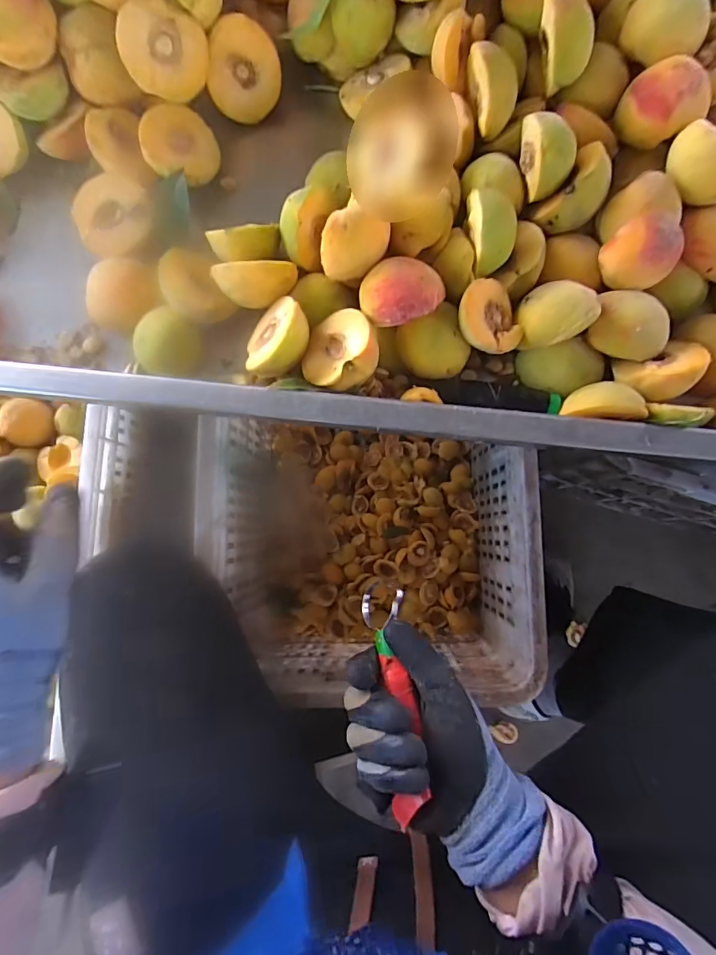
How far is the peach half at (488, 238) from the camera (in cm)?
33.1
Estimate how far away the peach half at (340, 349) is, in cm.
34.7
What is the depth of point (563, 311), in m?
0.312
